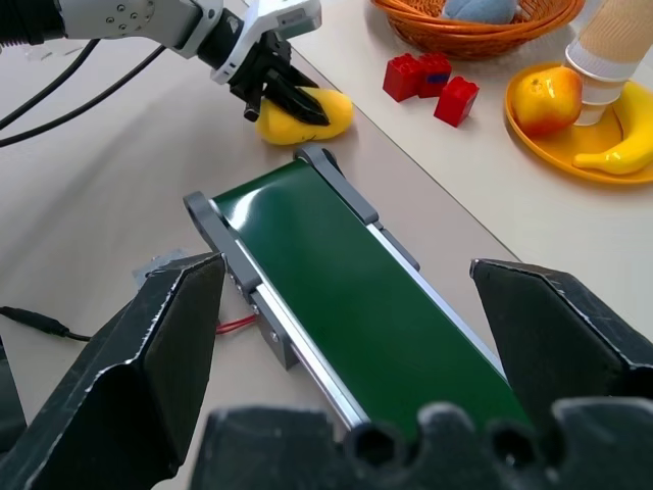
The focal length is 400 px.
Q1. the point at (x=295, y=356) vs the point at (x=218, y=118), which is further away
A1. The point at (x=218, y=118).

Q2. Find which of the point at (x=136, y=258) and the point at (x=475, y=383) lies farther from the camera.
A2. The point at (x=136, y=258).

Q3. how far away is the point at (x=475, y=383) from the point at (x=218, y=118)
Answer in cm.
A3. About 35.7 centimetres.

Q4. the point at (x=371, y=363) or the point at (x=618, y=294) nearer to camera
A4. The point at (x=371, y=363).

Q5. Checking: how far is the point at (x=331, y=356) from my camera right now? Answer in cm.
A5. About 23.5 centimetres.

Q6. Find the real distance, not the image one, between the point at (x=295, y=356) and the point at (x=136, y=258). Answer in cm.
A6. About 16.2 centimetres.

